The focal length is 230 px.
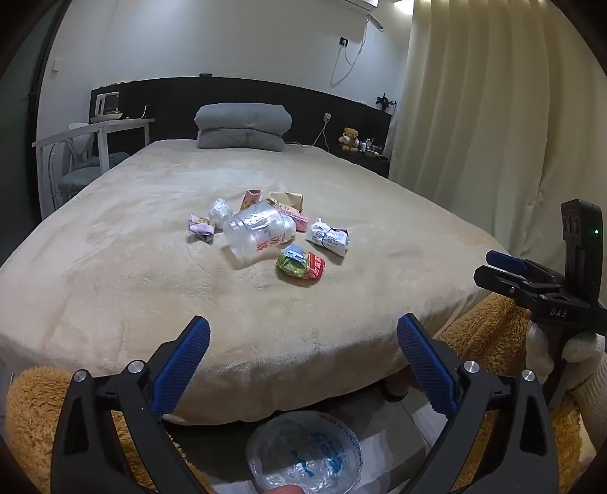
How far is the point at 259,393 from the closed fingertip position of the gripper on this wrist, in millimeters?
192

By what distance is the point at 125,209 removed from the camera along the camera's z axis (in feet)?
1.29

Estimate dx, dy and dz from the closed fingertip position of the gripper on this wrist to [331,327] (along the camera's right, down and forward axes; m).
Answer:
(0.034, 0.061, 0.161)

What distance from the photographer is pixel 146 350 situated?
19.2cm

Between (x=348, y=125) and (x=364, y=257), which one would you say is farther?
(x=348, y=125)

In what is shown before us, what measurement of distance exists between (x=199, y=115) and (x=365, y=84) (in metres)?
1.75

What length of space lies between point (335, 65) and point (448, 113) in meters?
1.18

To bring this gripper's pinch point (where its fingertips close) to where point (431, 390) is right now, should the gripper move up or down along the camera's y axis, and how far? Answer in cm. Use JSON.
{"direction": "down", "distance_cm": 2.1}

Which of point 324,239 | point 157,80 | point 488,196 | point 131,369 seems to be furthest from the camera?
point 157,80

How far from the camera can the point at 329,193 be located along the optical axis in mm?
711

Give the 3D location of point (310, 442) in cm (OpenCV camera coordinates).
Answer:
(1.3, 50.0, 47.3)

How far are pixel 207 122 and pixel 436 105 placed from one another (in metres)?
1.85

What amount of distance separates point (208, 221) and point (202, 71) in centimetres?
194.9

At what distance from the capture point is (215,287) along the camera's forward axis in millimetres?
287

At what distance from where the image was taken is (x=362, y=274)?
0.38m

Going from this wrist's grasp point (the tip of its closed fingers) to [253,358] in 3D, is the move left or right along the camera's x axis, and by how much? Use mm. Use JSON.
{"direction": "left", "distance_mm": 58}

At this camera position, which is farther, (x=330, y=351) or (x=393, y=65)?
(x=393, y=65)

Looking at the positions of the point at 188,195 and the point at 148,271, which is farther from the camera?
the point at 188,195

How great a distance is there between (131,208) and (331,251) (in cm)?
43.4

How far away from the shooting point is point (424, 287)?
39.2 cm

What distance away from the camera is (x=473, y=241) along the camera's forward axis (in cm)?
60.4

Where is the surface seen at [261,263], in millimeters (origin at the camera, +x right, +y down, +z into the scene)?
(-64, 14, 342)

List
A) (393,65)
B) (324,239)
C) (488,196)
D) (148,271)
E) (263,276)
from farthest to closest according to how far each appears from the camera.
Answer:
(393,65) → (488,196) → (324,239) → (263,276) → (148,271)

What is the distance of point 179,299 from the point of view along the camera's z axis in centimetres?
25.4

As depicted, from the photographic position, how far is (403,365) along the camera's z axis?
0.39 meters

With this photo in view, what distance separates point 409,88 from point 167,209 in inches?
91.89

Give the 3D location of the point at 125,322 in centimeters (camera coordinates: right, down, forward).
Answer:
(-20.4, 7.8, 20.1)
